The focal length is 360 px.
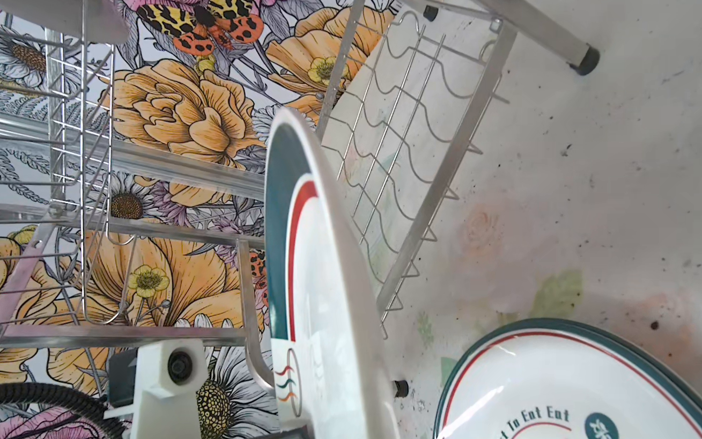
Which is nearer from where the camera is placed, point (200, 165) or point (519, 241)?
point (519, 241)

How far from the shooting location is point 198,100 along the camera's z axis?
67.6 cm

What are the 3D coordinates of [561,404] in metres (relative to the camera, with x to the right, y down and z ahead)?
(0.127, 0.104, 0.194)

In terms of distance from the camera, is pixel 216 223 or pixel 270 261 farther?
pixel 216 223

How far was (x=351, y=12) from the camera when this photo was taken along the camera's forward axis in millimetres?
411

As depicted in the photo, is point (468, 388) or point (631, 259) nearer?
point (631, 259)

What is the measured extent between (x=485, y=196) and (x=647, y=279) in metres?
0.140

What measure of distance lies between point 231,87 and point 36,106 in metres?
0.330

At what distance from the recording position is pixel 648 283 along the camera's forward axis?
17.9 cm

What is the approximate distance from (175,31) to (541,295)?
0.571 meters

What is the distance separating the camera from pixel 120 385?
0.219 metres

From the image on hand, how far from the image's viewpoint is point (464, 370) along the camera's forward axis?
25.0 cm

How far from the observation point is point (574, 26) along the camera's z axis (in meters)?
0.255

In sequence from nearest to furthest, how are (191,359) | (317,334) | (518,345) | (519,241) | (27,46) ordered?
1. (317,334)
2. (518,345)
3. (191,359)
4. (519,241)
5. (27,46)

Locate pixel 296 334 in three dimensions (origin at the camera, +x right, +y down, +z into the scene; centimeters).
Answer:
(-2.8, 5.8, 19.1)

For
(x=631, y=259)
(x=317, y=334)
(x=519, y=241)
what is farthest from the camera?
(x=519, y=241)

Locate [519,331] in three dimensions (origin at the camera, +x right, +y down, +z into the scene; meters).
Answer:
(0.107, 0.067, 0.212)

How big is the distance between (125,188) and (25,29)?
278 mm

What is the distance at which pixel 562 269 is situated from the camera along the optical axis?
22.6 centimetres

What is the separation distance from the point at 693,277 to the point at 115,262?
0.824 m

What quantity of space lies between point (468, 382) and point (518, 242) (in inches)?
4.14

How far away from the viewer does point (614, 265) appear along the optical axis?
0.197 meters

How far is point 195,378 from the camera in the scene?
0.233 metres
